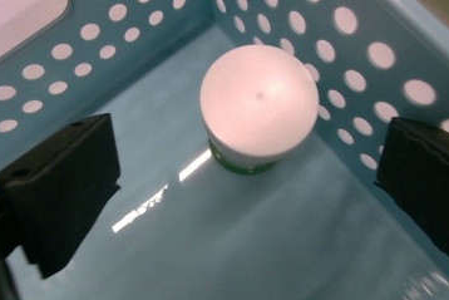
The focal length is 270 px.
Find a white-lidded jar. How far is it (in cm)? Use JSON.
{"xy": [257, 104], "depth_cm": 9.0}
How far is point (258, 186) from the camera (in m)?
0.139
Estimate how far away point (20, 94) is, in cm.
12.0
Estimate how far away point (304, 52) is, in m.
0.108
